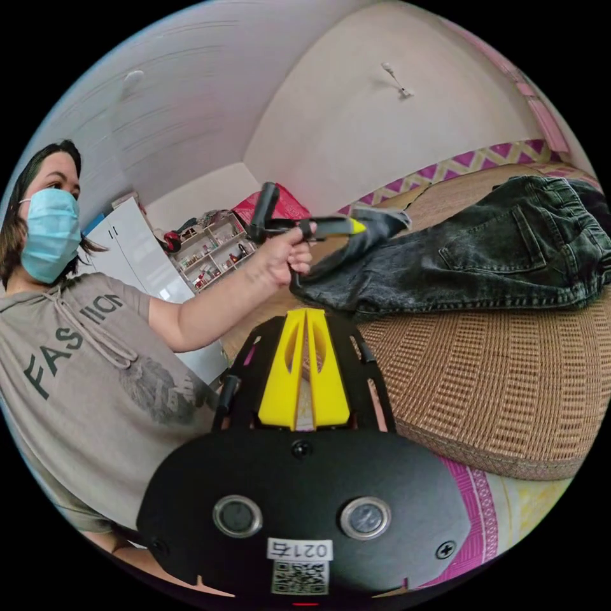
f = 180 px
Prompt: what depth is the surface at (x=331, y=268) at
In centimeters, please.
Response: ~66.4 centimeters

